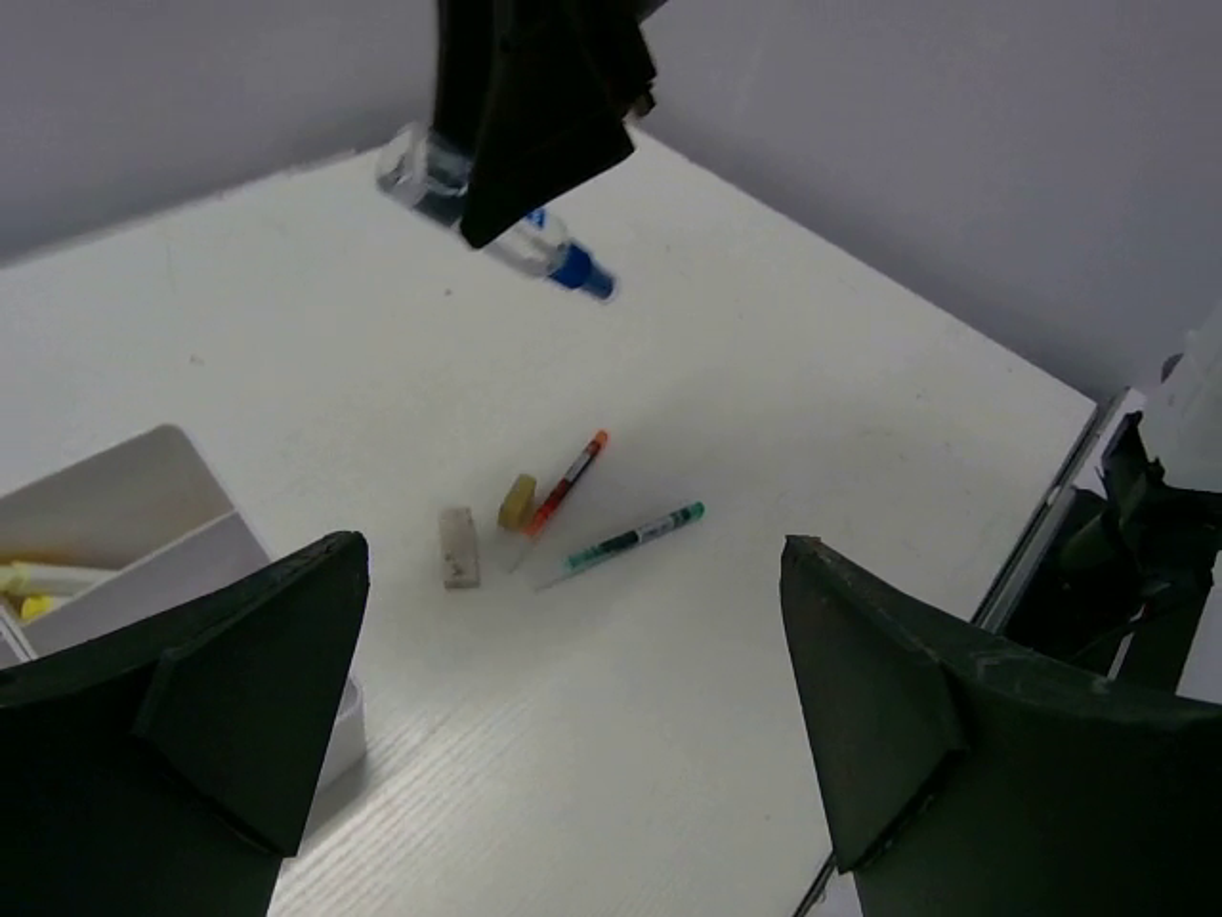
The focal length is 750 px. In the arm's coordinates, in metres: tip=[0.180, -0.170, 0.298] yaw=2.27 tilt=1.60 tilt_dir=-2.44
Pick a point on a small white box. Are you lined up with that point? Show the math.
Small white box: at (142, 511)
Going straight down, the gripper lands at: (470, 881)
Offset right in the image ≈ -0.179 m
Offset up in the image ≈ 0.134 m
Image right, in the arm's axes = (cos(yaw), sin(yaw)) = (cos(2.27), sin(2.27)) = (-0.644, 0.765)
Image up, in the arm's axes = (-sin(yaw), cos(yaw)) = (-0.765, -0.644)
Move = offset right × image right + offset up × image up = -0.179 × (-0.644, 0.765) + 0.134 × (-0.765, -0.644) = (0.013, -0.223) m
New position = tip + move = (0.180, -0.170) + (0.013, -0.223) = (0.193, -0.393) m
Length of the move = √(0.013² + (-0.223)²) = 0.223 m
Lined up (within 0.02 m)? 0.223 ≥ 0.02, so no
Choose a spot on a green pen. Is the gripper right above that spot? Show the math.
Green pen: at (617, 545)
Going straight down, the gripper lands at: (470, 881)
Offset right in the image ≈ 0.075 m
Offset up in the image ≈ 0.205 m
Image right, in the arm's axes = (cos(yaw), sin(yaw)) = (cos(2.27), sin(2.27)) = (-0.644, 0.765)
Image up, in the arm's axes = (-sin(yaw), cos(yaw)) = (-0.765, -0.644)
Move = offset right × image right + offset up × image up = 0.075 × (-0.644, 0.765) + 0.205 × (-0.765, -0.644) = (-0.205, -0.075) m
New position = tip + move = (0.180, -0.170) + (-0.205, -0.075) = (-0.025, -0.245) m
Length of the move = √((-0.205)² + (-0.075)²) = 0.218 m
Lined up (within 0.02 m)? 0.218 ≥ 0.02, so no
